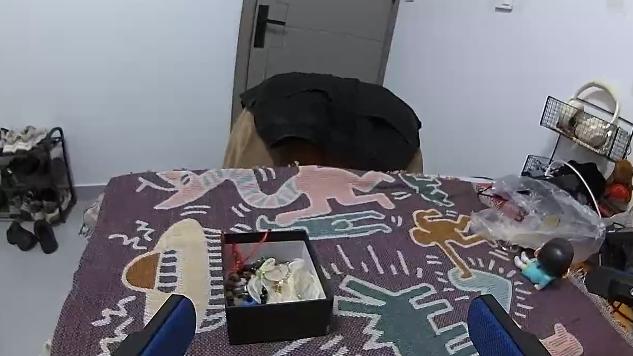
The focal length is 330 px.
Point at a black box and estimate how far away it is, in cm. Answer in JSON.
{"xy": [287, 319], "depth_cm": 29.6}
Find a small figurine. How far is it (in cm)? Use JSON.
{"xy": [552, 262], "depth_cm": 41.4}
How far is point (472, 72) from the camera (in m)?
1.216
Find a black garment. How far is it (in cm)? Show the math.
Pixel: (357, 121)
Endpoints: (241, 97), (419, 139)
Span in the image = √((419 - 241)² + (139 - 97)²) = 183 px
Real span ≈ 48.6 cm
Depth = focal length · real span / span in the image = 330 · 48.6 / 183 = 87.6 cm
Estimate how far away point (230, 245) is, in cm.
36.7
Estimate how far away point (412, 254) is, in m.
0.484
